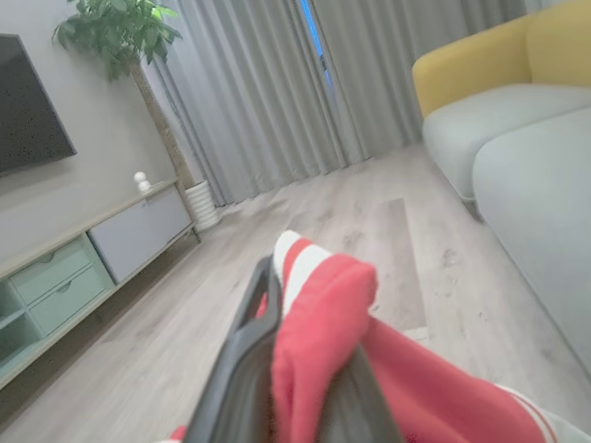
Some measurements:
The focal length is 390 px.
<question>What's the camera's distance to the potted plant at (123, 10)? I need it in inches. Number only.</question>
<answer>100.8</answer>
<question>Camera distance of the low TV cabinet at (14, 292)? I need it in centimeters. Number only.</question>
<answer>151.3</answer>
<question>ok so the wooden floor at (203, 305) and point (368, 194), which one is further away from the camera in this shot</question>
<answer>point (368, 194)</answer>
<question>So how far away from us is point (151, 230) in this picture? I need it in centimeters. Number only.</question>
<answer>237.5</answer>
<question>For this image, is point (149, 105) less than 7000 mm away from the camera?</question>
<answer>yes</answer>
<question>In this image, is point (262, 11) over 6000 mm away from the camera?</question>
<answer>no</answer>
